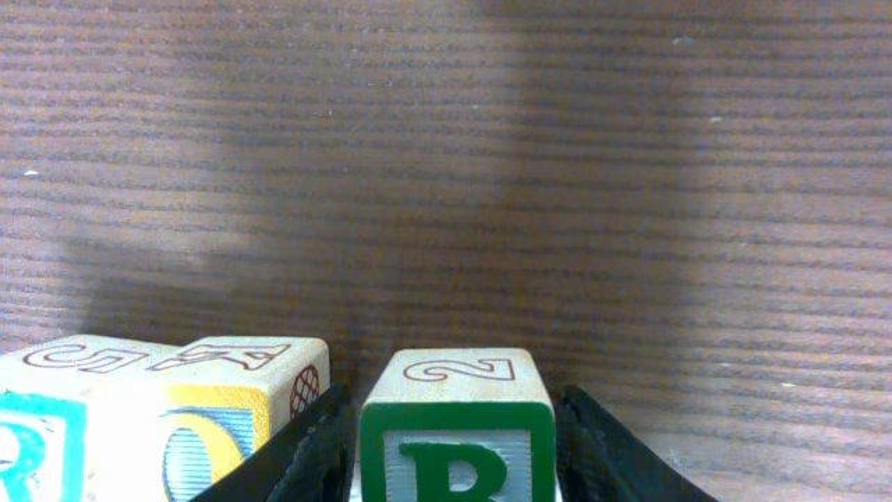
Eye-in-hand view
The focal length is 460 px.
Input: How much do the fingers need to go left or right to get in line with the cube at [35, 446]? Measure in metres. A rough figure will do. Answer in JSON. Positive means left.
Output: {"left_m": 0.07}
